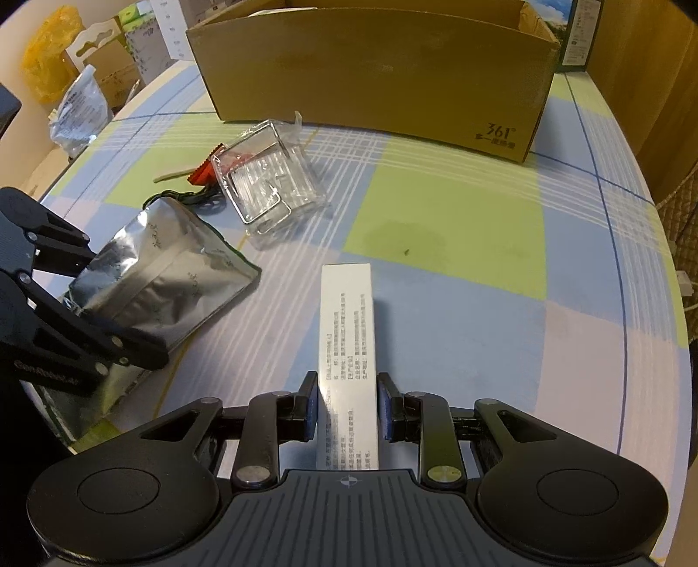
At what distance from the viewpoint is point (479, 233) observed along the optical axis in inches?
8.79

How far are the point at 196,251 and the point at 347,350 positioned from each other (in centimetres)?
11.6

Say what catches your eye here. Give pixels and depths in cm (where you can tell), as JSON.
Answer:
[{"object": "open cardboard box", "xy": [375, 66], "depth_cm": 21.7}, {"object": "long white carton", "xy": [349, 340], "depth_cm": 12.8}, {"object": "yellow bag", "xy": [44, 57]}]

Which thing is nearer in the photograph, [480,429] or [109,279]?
[480,429]

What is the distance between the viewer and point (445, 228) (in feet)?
0.746

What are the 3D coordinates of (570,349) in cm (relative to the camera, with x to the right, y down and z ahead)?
(14.6, 3.2, 17.8)

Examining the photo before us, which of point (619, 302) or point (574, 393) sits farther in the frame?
point (619, 302)

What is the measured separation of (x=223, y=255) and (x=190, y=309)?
4.0 cm

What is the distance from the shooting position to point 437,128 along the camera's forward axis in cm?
25.7

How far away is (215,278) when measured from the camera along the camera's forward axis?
0.627 feet

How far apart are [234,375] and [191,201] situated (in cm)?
15.9

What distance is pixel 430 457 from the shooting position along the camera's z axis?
0.210 feet

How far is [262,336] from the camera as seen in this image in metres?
0.198

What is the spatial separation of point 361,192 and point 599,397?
0.762 ft

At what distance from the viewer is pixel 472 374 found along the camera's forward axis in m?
0.178

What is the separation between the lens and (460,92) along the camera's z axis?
21.5 cm

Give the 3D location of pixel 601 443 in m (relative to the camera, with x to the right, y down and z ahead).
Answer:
(0.160, 0.090, 0.145)

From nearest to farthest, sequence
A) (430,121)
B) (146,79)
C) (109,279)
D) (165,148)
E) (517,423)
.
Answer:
(517,423)
(109,279)
(430,121)
(165,148)
(146,79)
